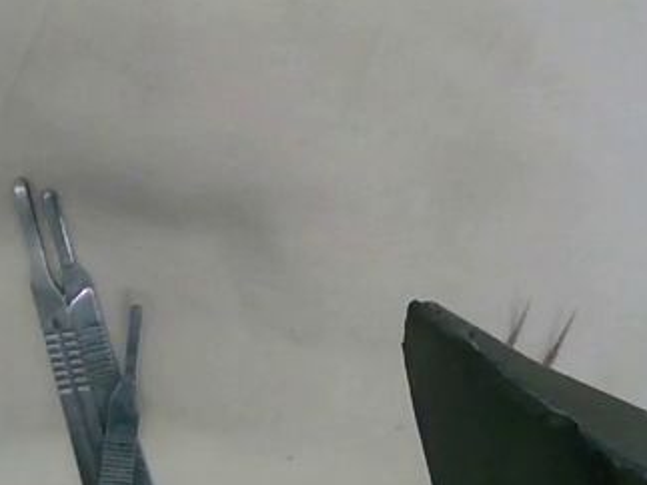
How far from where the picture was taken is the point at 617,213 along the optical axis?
0.26 meters

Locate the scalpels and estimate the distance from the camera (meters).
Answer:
[91, 423], 0.232 meters

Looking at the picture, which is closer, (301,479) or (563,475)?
(563,475)

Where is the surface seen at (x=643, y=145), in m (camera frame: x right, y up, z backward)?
(0.098, 0.030, -0.252)

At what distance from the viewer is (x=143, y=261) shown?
0.720ft

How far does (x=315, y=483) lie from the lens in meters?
0.26

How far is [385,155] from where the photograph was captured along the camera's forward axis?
229 mm

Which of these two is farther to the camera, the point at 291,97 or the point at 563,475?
the point at 291,97

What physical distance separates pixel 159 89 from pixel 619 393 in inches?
7.39

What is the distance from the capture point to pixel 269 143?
21.8 cm

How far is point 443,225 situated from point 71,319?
11.4 cm

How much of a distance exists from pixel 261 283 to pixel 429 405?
10.1 centimetres

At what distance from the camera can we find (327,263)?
236 millimetres

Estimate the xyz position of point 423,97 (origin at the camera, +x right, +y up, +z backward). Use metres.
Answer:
(0.028, 0.042, -0.226)

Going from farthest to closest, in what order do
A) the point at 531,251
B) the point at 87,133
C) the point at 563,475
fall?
1. the point at 531,251
2. the point at 87,133
3. the point at 563,475

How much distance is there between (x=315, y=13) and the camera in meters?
0.21

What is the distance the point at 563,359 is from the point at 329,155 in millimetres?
110

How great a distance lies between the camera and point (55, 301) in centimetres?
21.6
